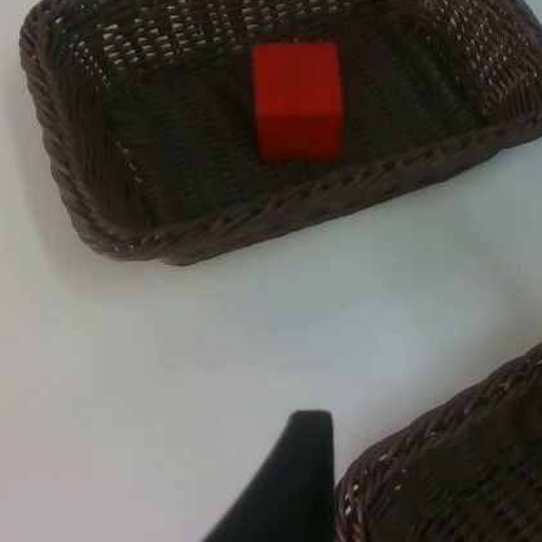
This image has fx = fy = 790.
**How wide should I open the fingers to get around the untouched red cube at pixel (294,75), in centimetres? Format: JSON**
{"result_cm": 4.7}

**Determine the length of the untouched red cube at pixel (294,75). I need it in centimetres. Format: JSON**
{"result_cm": 6.7}

